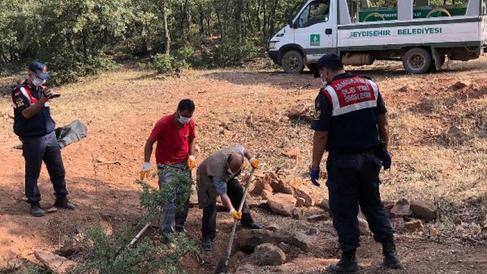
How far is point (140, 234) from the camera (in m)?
4.36
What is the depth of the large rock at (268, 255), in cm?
508.2
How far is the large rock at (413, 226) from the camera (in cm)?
552.3
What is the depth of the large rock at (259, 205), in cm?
678.5
